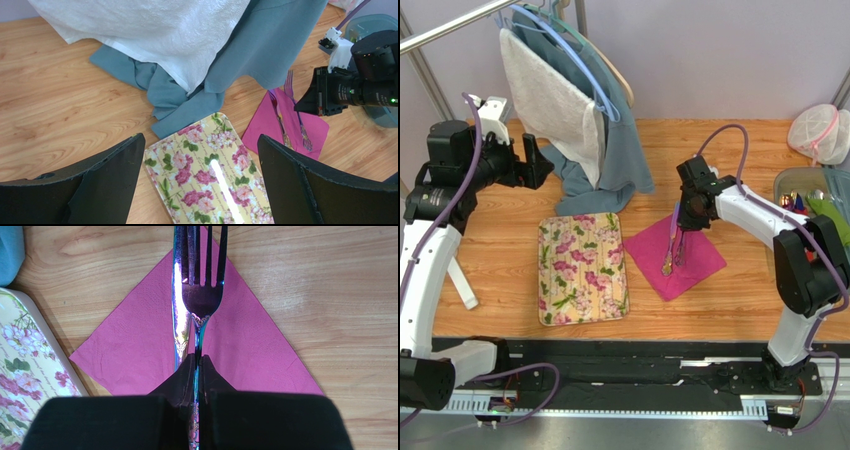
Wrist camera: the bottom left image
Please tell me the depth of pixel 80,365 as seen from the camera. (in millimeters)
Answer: 228 mm
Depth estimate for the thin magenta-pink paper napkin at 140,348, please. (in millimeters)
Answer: 209 mm
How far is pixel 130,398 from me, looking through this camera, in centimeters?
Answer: 3.4 cm
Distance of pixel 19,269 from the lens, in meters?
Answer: 0.193 m
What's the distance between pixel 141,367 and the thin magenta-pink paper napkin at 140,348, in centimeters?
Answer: 2.4 cm
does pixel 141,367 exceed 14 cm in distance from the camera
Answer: yes
